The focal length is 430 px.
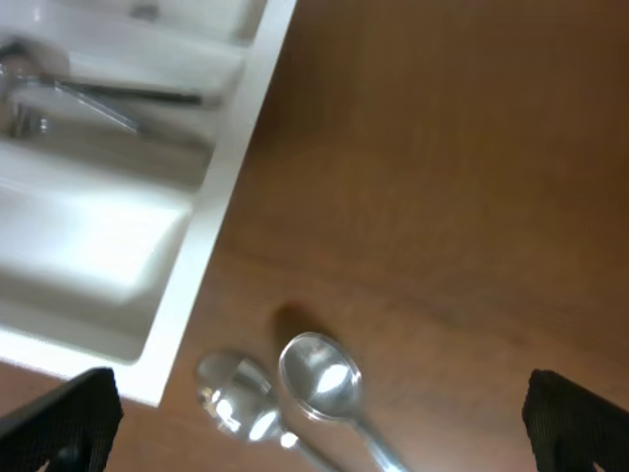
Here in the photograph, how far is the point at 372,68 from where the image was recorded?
333mm

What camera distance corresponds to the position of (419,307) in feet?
0.955

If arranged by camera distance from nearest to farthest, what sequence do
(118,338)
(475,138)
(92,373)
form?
(92,373) < (118,338) < (475,138)

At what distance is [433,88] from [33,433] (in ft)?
1.091

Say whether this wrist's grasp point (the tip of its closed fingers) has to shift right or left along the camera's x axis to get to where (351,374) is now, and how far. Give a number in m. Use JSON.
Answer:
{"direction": "right", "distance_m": 0.023}

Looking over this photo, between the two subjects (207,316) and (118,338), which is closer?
(118,338)

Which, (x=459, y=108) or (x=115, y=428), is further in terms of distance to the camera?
(x=459, y=108)

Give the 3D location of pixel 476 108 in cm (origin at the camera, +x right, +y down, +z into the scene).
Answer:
(12.7, -10.0, 33.0)

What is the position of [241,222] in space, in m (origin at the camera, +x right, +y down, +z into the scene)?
(-0.050, -0.010, 0.297)

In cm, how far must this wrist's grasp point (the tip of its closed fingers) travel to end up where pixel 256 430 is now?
19.7

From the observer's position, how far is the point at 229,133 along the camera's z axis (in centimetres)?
25.9

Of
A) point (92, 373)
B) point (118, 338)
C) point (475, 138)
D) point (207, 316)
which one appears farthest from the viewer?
point (475, 138)

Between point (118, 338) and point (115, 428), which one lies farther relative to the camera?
point (118, 338)

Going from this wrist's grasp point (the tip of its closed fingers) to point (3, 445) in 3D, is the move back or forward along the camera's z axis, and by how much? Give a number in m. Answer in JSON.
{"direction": "back", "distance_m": 0.032}

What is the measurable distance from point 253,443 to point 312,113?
232 millimetres

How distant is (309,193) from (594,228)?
212 mm

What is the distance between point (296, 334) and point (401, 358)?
7.2 cm

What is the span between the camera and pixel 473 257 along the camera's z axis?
30.1 cm

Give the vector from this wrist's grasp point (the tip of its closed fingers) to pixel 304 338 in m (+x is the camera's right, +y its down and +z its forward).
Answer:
(-0.006, 0.028, 0.165)

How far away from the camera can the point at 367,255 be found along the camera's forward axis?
297 mm

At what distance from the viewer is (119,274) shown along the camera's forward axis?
285 mm

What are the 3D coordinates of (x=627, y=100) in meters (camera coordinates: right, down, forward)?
(0.255, -0.111, 0.341)

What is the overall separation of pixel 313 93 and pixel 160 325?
20.1 centimetres

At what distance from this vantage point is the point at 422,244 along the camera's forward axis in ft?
0.988

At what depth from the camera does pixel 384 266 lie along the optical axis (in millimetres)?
296

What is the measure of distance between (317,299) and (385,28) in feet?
0.739

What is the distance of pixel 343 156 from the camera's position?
0.314 m
